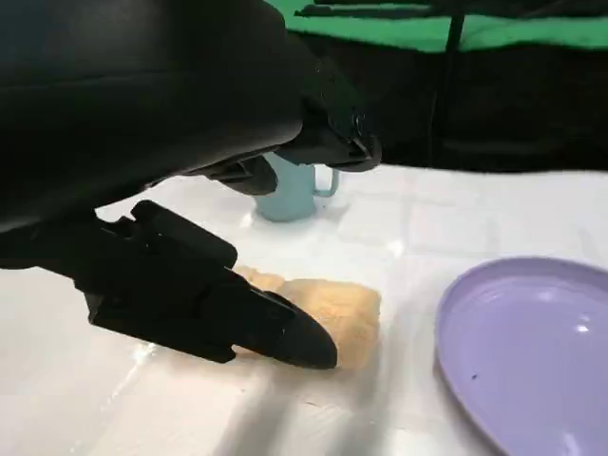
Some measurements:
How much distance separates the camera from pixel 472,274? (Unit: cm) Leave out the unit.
31.7
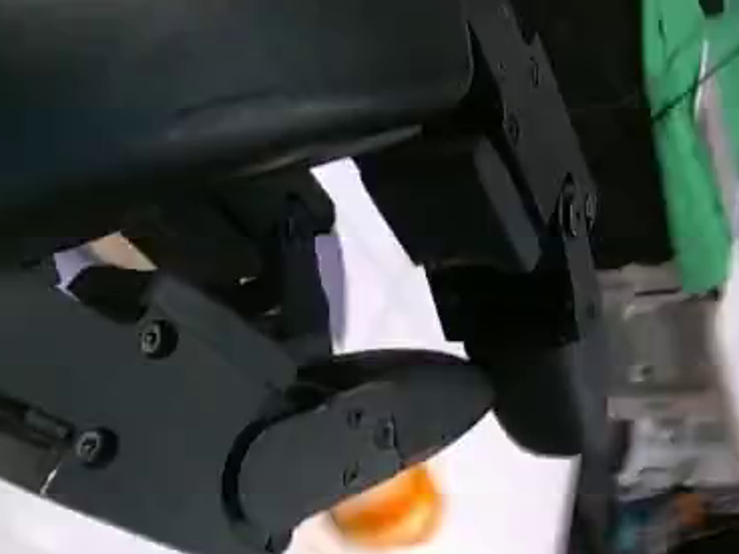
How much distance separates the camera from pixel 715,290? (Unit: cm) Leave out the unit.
112.5
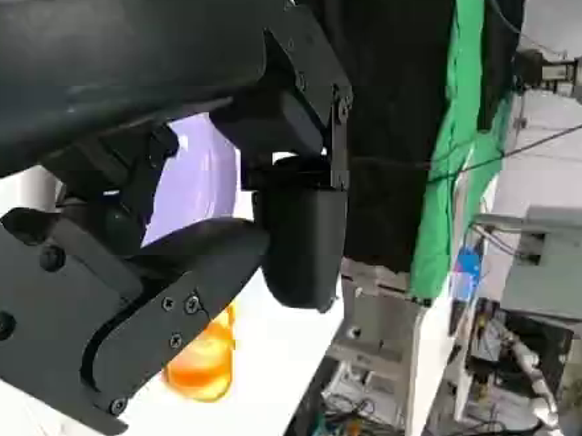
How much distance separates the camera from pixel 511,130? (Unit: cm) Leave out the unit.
179.8
